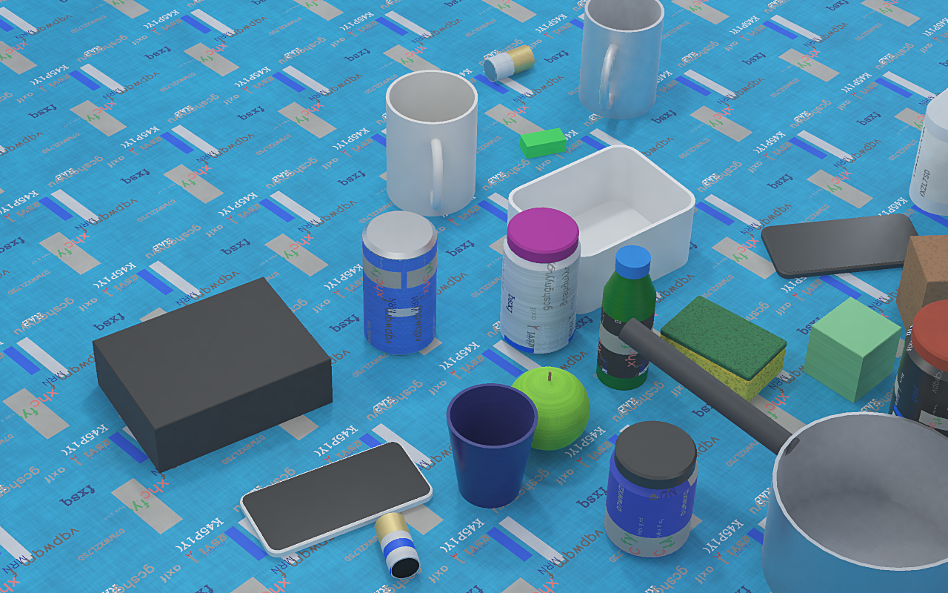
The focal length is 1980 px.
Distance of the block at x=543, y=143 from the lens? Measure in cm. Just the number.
201
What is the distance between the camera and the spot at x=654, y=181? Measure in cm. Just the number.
191
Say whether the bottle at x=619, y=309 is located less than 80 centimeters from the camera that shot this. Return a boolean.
False
